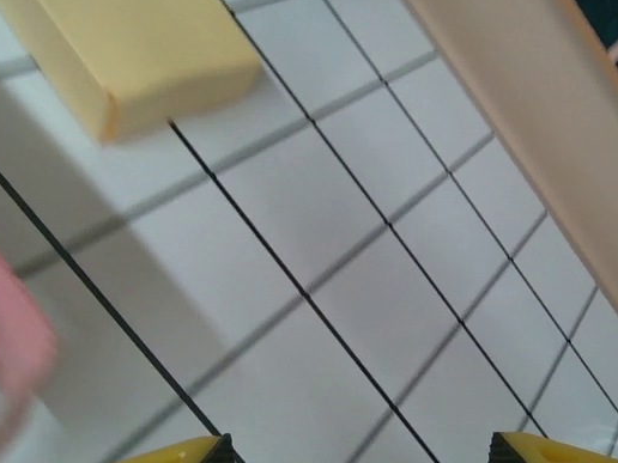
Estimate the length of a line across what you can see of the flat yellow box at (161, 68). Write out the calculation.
Physical size ≈ 12.5 cm
Opposite edges: (40, 68), (261, 68)
Apparent size = 261 - 40 = 221 px
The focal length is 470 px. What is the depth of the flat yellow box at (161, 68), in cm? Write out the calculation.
Depth = focal length × physical size / apparent size = 470 × 12.5 / 221 = 26.6 cm
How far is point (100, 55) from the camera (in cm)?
24.2
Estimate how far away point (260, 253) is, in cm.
30.7
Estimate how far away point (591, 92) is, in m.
0.448
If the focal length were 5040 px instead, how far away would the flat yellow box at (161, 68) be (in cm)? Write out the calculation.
Depth = focal length × physical size / apparent size = 5040 × 12.5 / 221 = 285.1 cm
